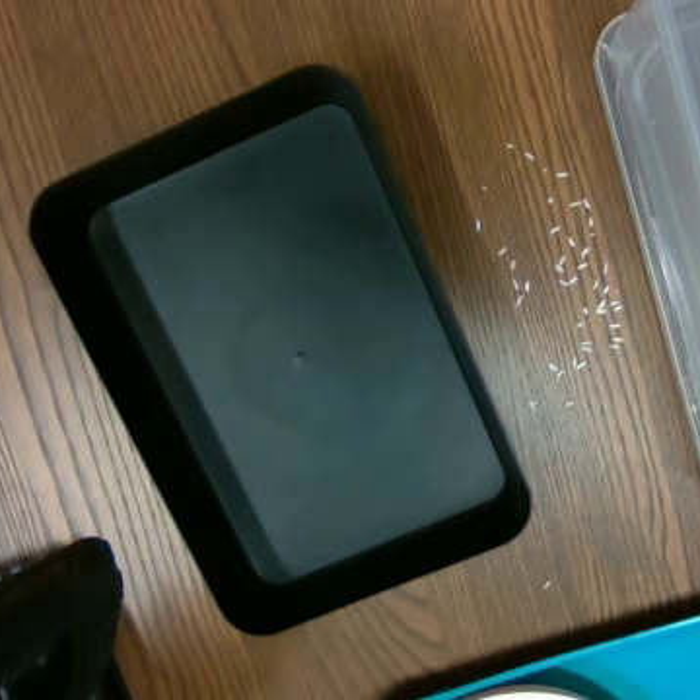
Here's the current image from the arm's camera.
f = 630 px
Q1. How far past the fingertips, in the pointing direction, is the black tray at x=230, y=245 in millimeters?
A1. approximately 281 mm

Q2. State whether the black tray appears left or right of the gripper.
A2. left

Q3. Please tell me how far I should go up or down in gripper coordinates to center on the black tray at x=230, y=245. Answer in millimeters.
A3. 33 mm down

